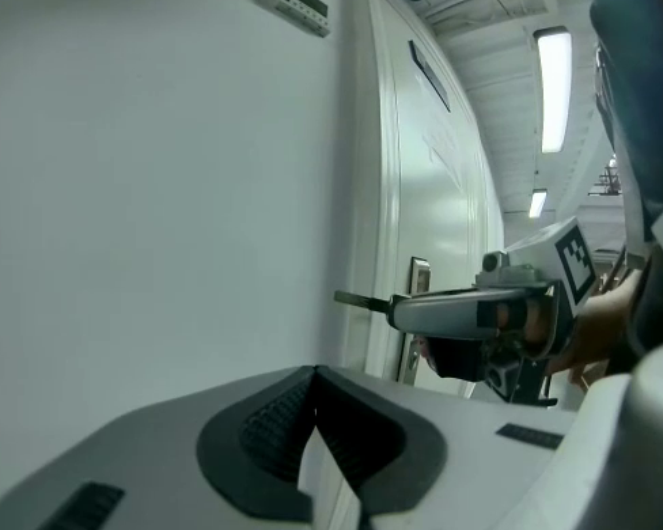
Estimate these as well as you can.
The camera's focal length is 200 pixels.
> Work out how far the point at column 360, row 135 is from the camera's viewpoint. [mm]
249 mm.
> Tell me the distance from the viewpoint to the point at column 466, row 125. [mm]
876 mm.
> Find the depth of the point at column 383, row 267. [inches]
9.8 in.
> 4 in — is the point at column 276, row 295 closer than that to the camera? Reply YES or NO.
NO.
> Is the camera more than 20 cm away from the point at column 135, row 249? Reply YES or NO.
NO.
